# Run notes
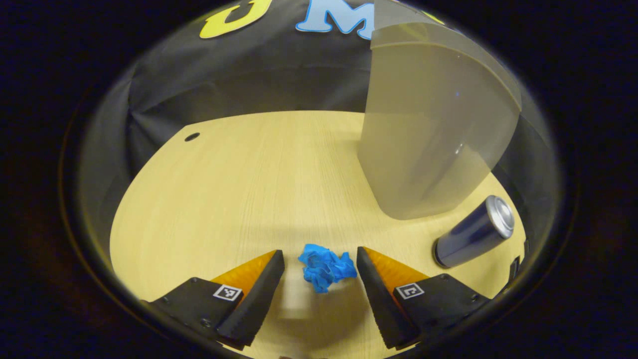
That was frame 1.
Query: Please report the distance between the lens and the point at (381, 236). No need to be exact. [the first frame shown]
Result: 18 centimeters.
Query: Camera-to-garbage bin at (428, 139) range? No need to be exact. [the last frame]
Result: 11 centimeters.
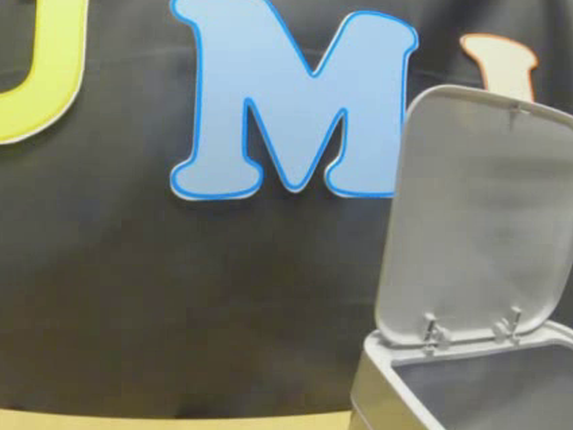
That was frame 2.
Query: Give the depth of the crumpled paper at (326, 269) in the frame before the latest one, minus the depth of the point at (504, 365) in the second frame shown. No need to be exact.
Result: -21 centimeters.
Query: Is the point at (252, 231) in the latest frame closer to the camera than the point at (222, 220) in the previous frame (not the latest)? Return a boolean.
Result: False
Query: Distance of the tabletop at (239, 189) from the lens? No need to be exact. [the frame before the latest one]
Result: 23 centimeters.
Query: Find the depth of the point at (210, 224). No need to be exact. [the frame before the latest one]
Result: 18 centimeters.
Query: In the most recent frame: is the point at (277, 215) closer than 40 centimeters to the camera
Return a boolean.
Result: False
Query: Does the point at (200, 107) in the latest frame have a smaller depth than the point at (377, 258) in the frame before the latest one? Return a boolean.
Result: False
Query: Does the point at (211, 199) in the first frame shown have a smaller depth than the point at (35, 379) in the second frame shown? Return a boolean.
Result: True
